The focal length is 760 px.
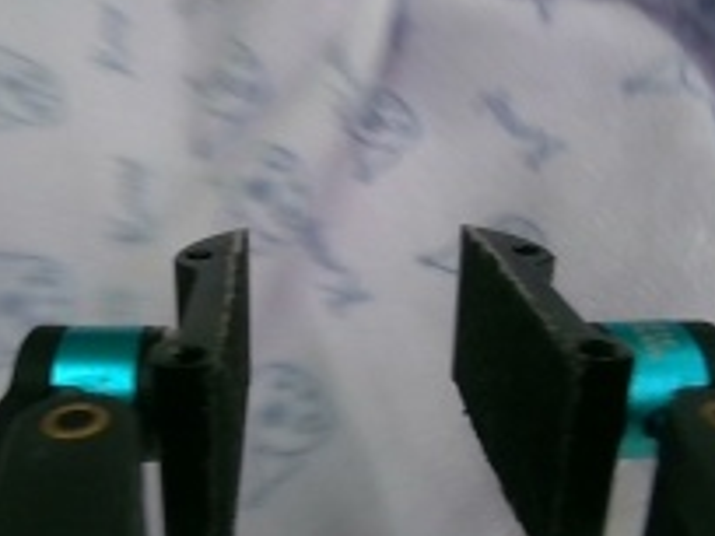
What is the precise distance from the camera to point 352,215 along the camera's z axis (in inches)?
7.35

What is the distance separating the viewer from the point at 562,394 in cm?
7.6

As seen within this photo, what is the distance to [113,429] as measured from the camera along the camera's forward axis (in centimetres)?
6.6

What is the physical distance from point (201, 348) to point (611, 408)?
0.130 feet

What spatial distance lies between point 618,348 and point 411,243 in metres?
0.109

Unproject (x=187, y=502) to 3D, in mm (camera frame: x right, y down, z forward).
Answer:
(-17, 24, 75)

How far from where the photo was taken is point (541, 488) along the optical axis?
0.080 meters

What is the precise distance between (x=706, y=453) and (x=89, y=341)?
0.197ft

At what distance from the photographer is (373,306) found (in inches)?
6.81

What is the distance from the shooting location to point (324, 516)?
0.480 ft

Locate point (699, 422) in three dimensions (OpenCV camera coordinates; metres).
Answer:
(0.030, 0.014, 0.072)

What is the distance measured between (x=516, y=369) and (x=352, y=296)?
3.54 inches

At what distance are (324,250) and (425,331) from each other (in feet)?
0.101

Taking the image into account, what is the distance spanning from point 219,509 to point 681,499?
43mm

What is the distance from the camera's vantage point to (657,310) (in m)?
0.175

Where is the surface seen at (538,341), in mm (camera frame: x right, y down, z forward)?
(18, 8, 82)

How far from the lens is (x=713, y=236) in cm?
17.9

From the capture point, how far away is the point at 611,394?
0.075 meters
